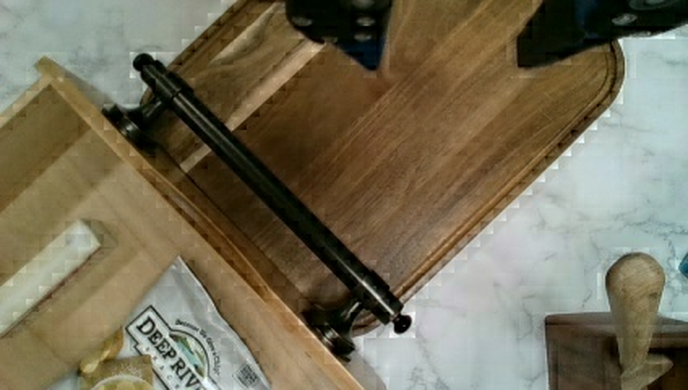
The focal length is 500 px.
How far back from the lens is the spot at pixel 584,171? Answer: Maybe 46.0 cm.
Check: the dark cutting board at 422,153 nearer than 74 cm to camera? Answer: Yes
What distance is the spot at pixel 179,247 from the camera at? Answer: It's about 43.6 cm away.
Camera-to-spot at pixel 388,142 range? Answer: Roughly 45.8 cm from the viewpoint.
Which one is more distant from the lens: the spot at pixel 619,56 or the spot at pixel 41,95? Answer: The spot at pixel 619,56 is farther.
